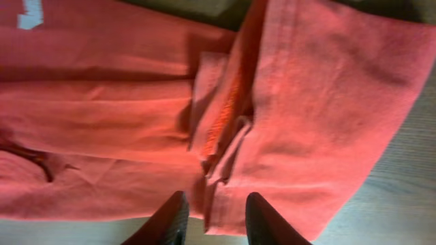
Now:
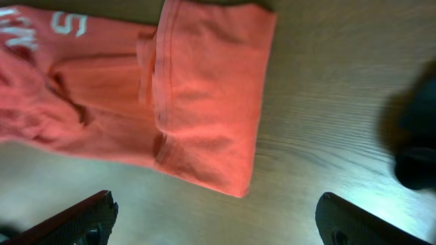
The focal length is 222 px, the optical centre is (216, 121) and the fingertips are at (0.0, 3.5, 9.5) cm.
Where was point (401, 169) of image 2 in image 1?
out of view
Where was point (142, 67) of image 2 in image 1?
[210, 104]
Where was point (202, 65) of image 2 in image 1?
[330, 113]
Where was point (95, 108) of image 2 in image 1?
[73, 155]
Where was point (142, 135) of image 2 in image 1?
[172, 185]
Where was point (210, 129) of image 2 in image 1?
[301, 185]
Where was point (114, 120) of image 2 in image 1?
[116, 167]
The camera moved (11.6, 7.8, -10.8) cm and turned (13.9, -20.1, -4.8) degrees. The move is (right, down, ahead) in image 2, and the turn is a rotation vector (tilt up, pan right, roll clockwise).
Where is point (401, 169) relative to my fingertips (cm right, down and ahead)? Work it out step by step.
Match in image 1: out of view, so can't triangulate
Estimated depth ≈ 18.0 cm
Right of the camera ≈ 15.3 cm
Down from the camera ≈ 3.9 cm
Offset = (right, down, depth) − fingertips = (15.3, 3.9, 18.0) − (0.0, 3.5, 9.5) = (15.3, 0.4, 8.5) cm
Would the fingertips close on that exact spot? no
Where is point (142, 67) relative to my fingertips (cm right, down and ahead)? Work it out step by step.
Match in image 1: (210, 104)
Lens distortion: small
With the camera's turn undone = (210, 104) rotated by (-13.9, 20.1, 4.8) degrees = (290, 162)
Shift in x = 290 − 142 = 148 px
Pixels from centre = 290 − 216 = 74 px
Depth = (focal length × move right − pixels from centre × move ahead) / shift = (222 × 11.6 − 74 × (-10.8)) / 148 = (2575.2 − (-799.2)) / 148 = 3374.4 / 148 = 22.8 cm
Right of the camera ≈ -7.6 cm
Down from the camera ≈ -5.7 cm
Offset = (right, down, depth) − fingertips = (-7.6, -5.7, 22.8) − (0.0, 3.5, 9.5) = (-7.6, -9.2, 13.3) cm
Would the fingertips close on that exact spot? no
